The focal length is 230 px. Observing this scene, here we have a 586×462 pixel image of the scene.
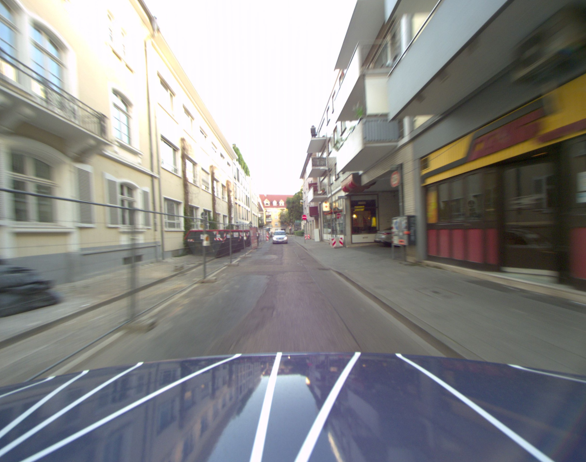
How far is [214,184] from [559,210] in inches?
946

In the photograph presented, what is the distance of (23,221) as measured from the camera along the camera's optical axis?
6911 millimetres

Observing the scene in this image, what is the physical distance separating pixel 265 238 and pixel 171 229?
20589mm

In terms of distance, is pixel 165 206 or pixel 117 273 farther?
pixel 165 206

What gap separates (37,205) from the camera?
6.96 m

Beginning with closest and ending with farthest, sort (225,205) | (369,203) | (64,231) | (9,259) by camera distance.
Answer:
(9,259) < (64,231) < (369,203) < (225,205)

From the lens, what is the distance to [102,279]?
26.9ft

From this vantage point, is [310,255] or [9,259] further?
[310,255]

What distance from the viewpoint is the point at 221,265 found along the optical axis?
12.1 m

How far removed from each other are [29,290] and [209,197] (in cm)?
1912

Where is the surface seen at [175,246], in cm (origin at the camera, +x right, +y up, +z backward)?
(-796, -108, -1515)

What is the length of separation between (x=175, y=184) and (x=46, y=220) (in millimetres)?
9216

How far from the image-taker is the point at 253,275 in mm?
8637

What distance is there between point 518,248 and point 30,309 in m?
11.0

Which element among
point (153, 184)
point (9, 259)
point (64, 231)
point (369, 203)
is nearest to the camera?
point (9, 259)

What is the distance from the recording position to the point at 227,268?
1048 centimetres

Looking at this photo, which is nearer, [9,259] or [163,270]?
[9,259]

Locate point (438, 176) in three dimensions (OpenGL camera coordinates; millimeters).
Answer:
(4197, 1586, -7082)

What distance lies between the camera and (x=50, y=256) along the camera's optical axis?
654 cm

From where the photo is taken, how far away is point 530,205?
19.1 feet

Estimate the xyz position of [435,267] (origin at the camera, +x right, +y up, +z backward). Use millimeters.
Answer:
(4402, -1134, -7466)

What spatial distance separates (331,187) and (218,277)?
15.3 meters

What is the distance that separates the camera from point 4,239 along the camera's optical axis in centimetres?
538
